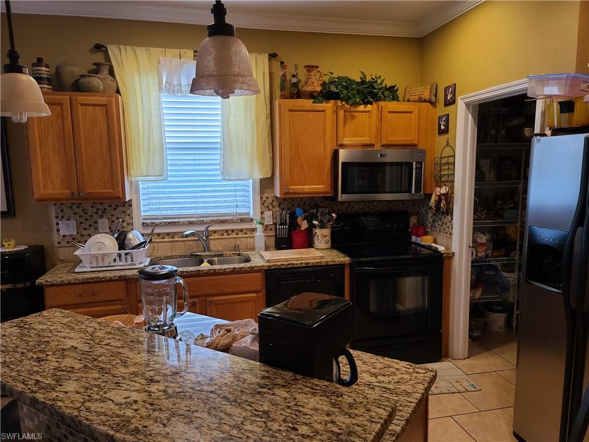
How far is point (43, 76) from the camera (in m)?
3.002
